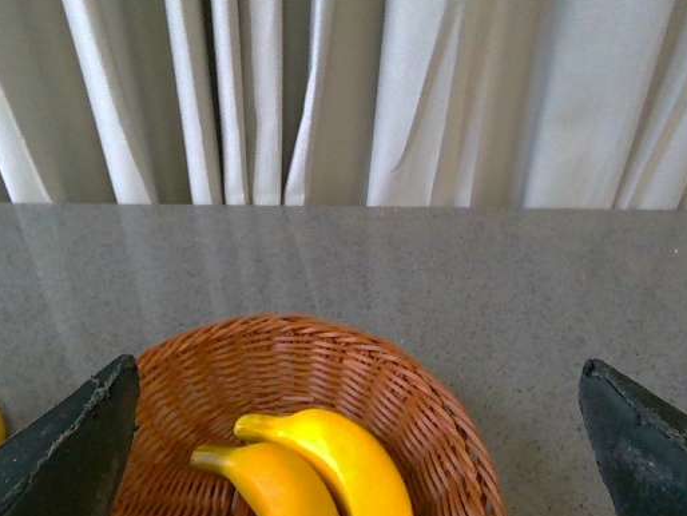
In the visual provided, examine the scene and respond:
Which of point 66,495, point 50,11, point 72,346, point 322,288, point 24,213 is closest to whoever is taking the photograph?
point 66,495

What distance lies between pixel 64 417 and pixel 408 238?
512 millimetres

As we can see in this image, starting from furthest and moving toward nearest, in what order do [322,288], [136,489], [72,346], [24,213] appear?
[24,213] → [322,288] → [72,346] → [136,489]

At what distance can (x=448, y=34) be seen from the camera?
1.622 feet

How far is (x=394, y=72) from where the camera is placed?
525 millimetres

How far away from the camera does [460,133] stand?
57.7cm

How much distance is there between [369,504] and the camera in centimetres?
26.8

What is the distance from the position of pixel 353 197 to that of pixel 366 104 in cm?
11.6

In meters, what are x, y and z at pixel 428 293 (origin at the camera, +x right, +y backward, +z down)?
(0.078, -0.495, 0.032)

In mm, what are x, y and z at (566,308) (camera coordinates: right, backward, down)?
(197, -481, 44)

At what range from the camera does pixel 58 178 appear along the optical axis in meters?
0.635

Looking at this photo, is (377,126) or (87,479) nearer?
(87,479)

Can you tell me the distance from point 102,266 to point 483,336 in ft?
1.222

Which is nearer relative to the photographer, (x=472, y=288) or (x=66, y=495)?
(x=66, y=495)

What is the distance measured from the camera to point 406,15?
19.19 inches

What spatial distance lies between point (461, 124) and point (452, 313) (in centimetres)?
21.5

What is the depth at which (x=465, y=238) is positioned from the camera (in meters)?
0.575

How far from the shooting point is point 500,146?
60.3cm

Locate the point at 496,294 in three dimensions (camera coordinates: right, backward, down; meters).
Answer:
(0.140, -0.496, 0.034)

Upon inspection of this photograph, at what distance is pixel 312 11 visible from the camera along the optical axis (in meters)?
0.503

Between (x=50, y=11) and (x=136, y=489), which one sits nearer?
(x=136, y=489)

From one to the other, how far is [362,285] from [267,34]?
0.262 meters

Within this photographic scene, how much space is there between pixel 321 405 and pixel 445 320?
153 millimetres
